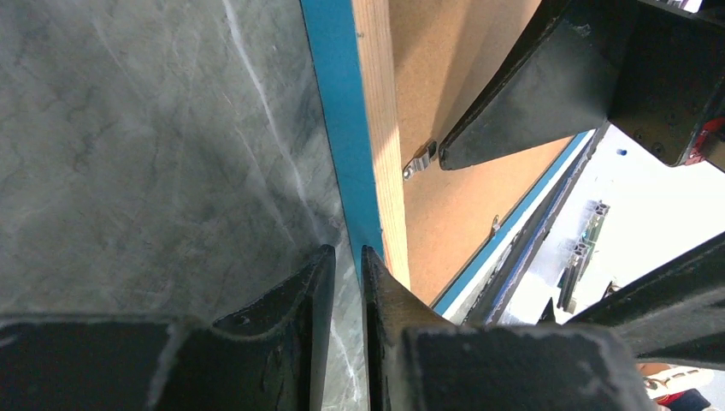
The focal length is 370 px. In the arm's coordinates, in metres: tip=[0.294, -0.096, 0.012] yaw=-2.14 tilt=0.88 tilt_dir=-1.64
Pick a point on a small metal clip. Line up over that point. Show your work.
Small metal clip: pixel (419, 163)
Going straight down, the gripper lands at: (334, 244)
Offset right in the picture ≈ 0.040 m
Offset up in the picture ≈ 0.028 m
Picture right, in the arm's axes = (cos(yaw), sin(yaw)) = (cos(-2.14), sin(-2.14)) = (-0.539, -0.842)
Picture up, in the arm's axes = (-sin(yaw), cos(yaw)) = (0.842, -0.539)
Move = offset right × picture right + offset up × picture up = 0.040 × (-0.539, -0.842) + 0.028 × (0.842, -0.539) = (0.002, -0.049) m
New position = tip + move = (0.294, -0.096) + (0.002, -0.049) = (0.296, -0.145) m
Distance to move = √(0.002² + (-0.049)²) = 0.049 m
Lined up already (within 0.02 m)? 0.049 ≥ 0.02, so no
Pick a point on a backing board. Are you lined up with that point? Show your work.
Backing board: pixel (445, 232)
Going straight down, the gripper lands at: (334, 244)
Offset right in the picture ≈ 0.079 m
Offset up in the picture ≈ -0.028 m, ignoring height (the point only appears above the landing spot because of the viewpoint)
Picture right, in the arm's axes = (cos(yaw), sin(yaw)) = (cos(-2.14), sin(-2.14)) = (-0.539, -0.842)
Picture up, in the arm's axes = (-sin(yaw), cos(yaw)) = (0.842, -0.539)
Move = offset right × picture right + offset up × picture up = 0.079 × (-0.539, -0.842) + (-0.028) × (0.842, -0.539) = (-0.066, -0.051) m
New position = tip + move = (0.294, -0.096) + (-0.066, -0.051) = (0.228, -0.147) m
Distance to move = √((-0.066)² + (-0.051)²) = 0.083 m
Lined up (within 0.02 m)? 0.083 ≥ 0.02, so no
